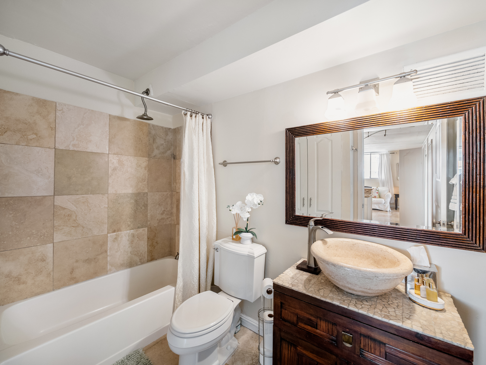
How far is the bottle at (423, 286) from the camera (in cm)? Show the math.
Endpoints: (423, 278), (422, 297)
Real span ≈ 10.1 cm
Span in the image = √((423 - 422)² + (297 - 278)²) = 19 px
Focal length ≈ 200 px
Distance from the camera = focal length × real span / span in the image = 200 × 10.1 / 19 = 106.3 cm
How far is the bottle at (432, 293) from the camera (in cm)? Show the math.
Endpoints: (431, 282), (432, 301)
Real span ≈ 9.5 cm
Span in the image = √((432 - 431)² + (301 - 282)²) = 19 px
Distance from the camera = focal length × real span / span in the image = 200 × 9.5 / 19 = 100.0 cm
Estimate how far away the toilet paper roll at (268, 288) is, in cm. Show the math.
Endpoints: (267, 278), (267, 298)
Real span ≈ 15.9 cm
Span in the image = 298 - 278 = 20 px
Distance from the camera = focal length × real span / span in the image = 200 × 15.9 / 20 = 159.0 cm
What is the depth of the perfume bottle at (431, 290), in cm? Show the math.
Endpoints: (431, 282), (432, 301)
Real span ≈ 9.6 cm
Span in the image = √((432 - 431)² + (301 - 282)²) = 19 px
Distance from the camera = focal length × real span / span in the image = 200 × 9.6 / 19 = 101.1 cm
